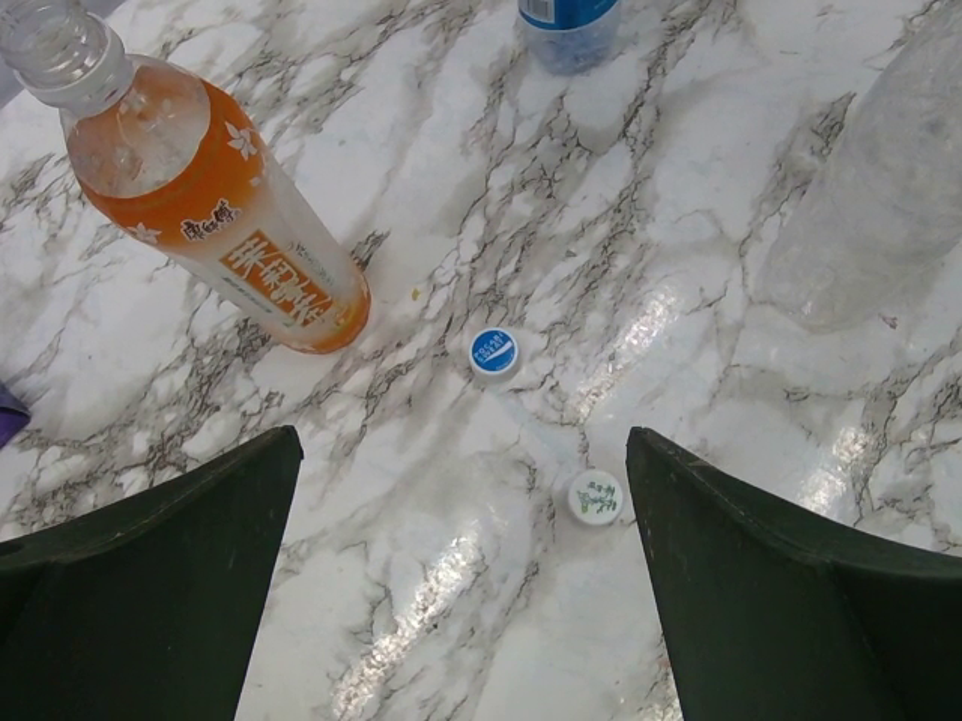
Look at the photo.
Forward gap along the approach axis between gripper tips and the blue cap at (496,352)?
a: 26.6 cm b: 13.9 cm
b

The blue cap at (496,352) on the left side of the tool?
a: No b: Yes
a

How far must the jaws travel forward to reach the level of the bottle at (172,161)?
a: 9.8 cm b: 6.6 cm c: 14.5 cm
a

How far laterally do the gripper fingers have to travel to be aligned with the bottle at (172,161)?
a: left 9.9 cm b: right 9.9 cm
a

